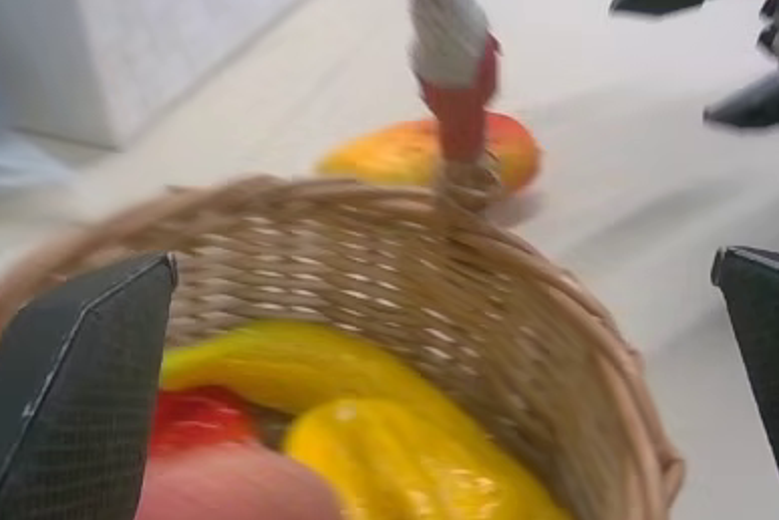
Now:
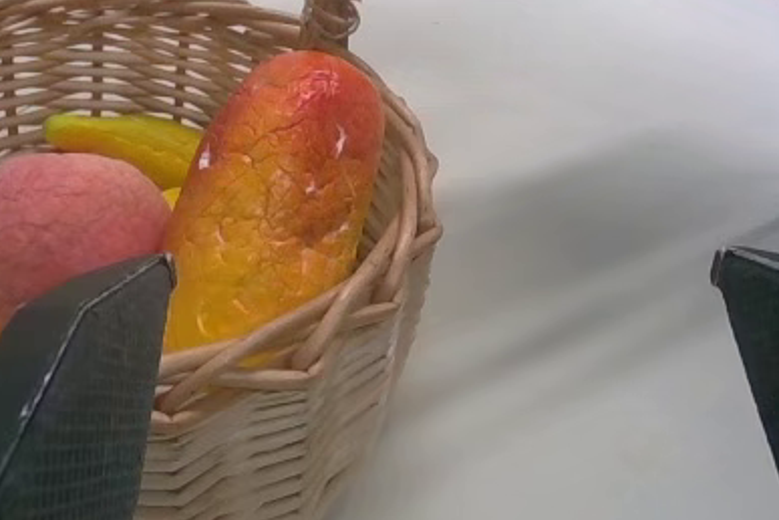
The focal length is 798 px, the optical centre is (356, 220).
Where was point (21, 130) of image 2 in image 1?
hidden
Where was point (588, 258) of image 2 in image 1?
hidden
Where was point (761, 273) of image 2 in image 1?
on the gripper
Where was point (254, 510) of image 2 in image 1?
out of view
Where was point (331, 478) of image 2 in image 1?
out of view
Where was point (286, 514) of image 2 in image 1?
out of view
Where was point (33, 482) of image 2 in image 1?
on the gripper
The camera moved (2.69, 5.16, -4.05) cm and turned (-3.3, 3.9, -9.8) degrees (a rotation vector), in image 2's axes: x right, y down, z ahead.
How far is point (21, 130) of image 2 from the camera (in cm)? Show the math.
In image 1: hidden, so can't triangulate
Depth by eye ≈ 31.0 cm
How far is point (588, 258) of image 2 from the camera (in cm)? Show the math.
In image 1: hidden, so can't triangulate
Depth by eye ≈ 36.6 cm
